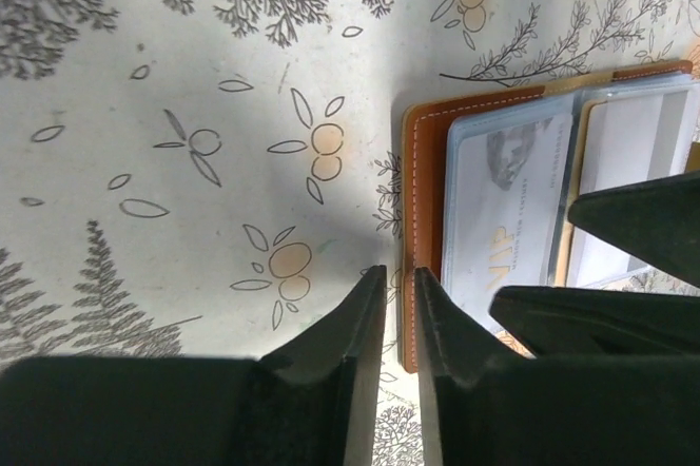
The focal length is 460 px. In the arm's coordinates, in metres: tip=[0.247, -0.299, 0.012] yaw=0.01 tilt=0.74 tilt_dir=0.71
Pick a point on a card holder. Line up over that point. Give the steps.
Card holder: pixel (428, 120)
Where the gripper would land: (395, 271)
Gap right in the image ≈ 0.009 m
Gap up in the image ≈ 0.049 m
Image right, in the arm's axes = (cos(yaw), sin(yaw)) = (cos(0.01), sin(0.01)) = (1.000, 0.010)
Image up, in the arm's axes = (-sin(yaw), cos(yaw)) = (-0.010, 1.000)
Move = gap right × image right + gap up × image up = 0.009 × (1.000, 0.010) + 0.049 × (-0.010, 1.000) = (0.009, 0.049) m
New position = tip + move = (0.247, -0.299) + (0.009, 0.049) = (0.256, -0.250) m
Distance to move = √(0.009² + 0.049²) = 0.050 m
Lined up to begin with (within 0.02 m)? 0.050 ≥ 0.02, so no
